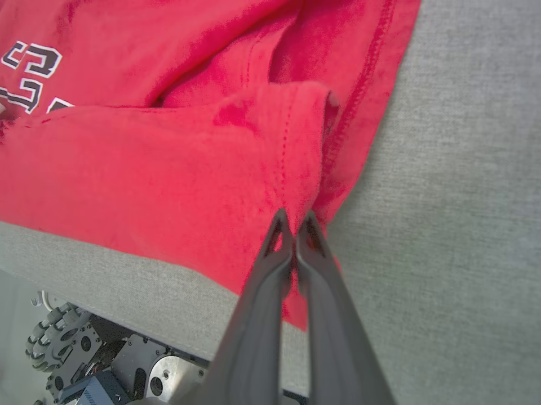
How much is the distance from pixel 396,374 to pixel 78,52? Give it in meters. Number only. 0.280
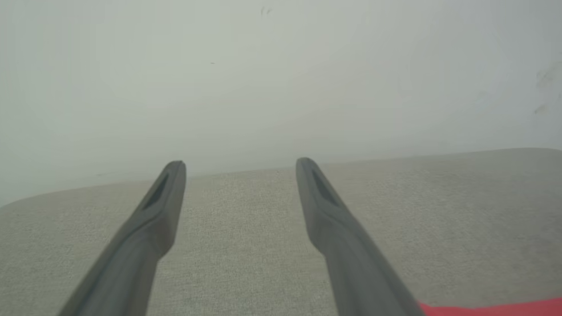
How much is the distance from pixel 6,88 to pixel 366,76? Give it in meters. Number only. 0.719
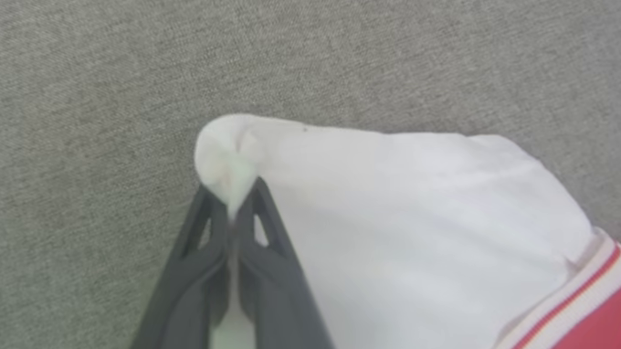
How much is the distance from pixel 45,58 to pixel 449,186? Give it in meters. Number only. 0.147
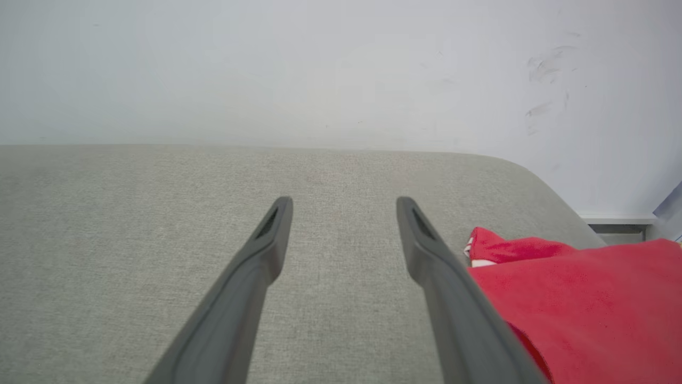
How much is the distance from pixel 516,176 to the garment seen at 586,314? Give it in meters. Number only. 0.256
